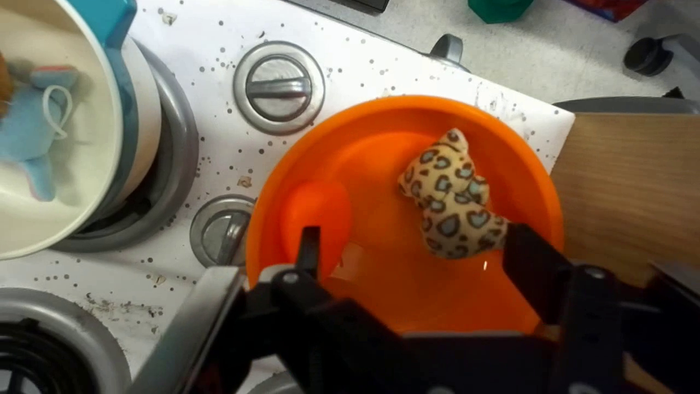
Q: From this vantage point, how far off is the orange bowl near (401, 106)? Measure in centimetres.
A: 19.4 centimetres from the camera.
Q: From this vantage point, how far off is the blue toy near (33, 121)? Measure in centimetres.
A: 19.6 centimetres from the camera.
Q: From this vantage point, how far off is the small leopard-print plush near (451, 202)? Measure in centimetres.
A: 20.5 centimetres from the camera.
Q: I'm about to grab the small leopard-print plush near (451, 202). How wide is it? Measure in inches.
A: That'd be about 1.5 inches.
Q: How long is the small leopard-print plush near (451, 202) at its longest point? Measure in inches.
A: Around 2.4 inches, longest side.
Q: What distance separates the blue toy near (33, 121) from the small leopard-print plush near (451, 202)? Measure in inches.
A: About 8.3 inches.
